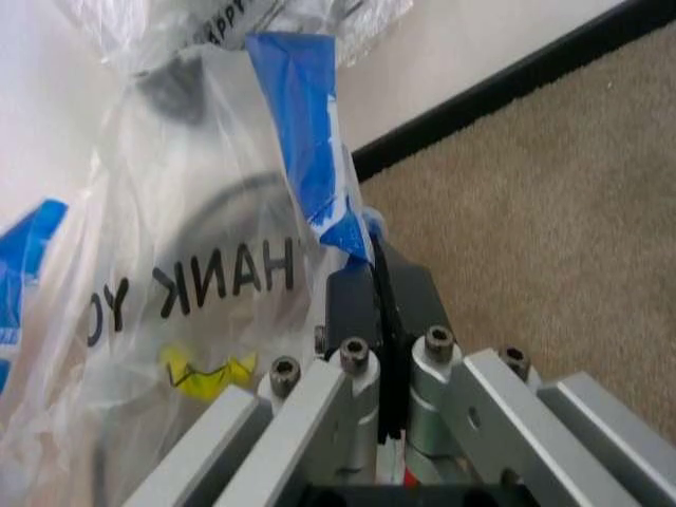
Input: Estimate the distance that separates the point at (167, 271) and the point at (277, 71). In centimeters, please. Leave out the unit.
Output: 14.7
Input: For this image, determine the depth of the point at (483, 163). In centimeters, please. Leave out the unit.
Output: 51.0
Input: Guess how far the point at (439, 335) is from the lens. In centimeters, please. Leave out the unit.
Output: 9.2
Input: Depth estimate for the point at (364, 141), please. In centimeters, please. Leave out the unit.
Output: 55.7
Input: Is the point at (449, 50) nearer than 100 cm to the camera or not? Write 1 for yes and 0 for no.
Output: 1
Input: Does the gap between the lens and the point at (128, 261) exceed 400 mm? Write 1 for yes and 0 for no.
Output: 0
